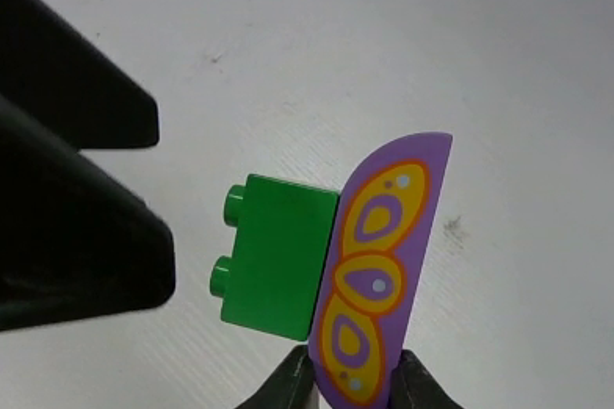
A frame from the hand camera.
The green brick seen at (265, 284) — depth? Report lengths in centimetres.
The camera is 12.7 cm from the green brick seen at (265, 284).
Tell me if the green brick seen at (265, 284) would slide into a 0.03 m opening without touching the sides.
yep
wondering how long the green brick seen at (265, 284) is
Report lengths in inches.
That's around 1.2 in.
